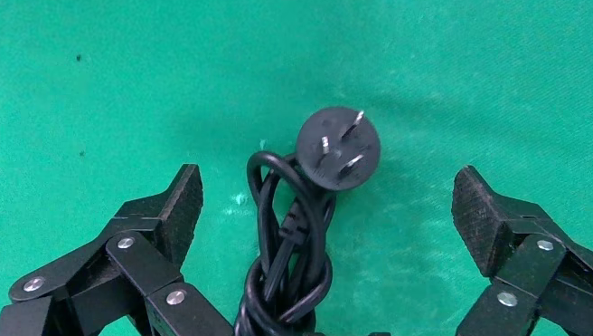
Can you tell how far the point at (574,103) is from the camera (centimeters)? 19.1 cm
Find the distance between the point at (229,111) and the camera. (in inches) 7.9 in
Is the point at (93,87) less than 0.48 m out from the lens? yes
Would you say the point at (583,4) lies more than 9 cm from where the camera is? yes
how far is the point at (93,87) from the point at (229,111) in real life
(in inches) 2.9 in
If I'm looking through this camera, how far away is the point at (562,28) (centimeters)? 18.5 cm
